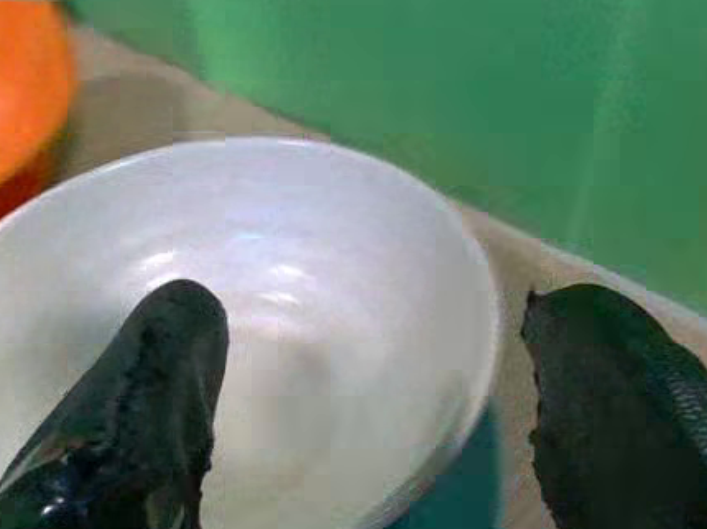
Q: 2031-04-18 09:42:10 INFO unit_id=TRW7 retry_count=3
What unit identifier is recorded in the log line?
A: The recorded unit identifier is TRW7.
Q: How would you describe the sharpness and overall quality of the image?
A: The image is rather soft and grainy, with visible compression artefacts.
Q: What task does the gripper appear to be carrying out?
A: The gripper appears to be positioned to grasp a white, rounded vessel by its rim.
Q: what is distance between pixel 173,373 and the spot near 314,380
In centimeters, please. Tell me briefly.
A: They're about 12.8cm apart.
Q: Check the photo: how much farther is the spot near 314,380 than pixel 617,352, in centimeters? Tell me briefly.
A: Roughly 12.4cm.
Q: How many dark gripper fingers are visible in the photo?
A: Two dark gripper fingers are visible.
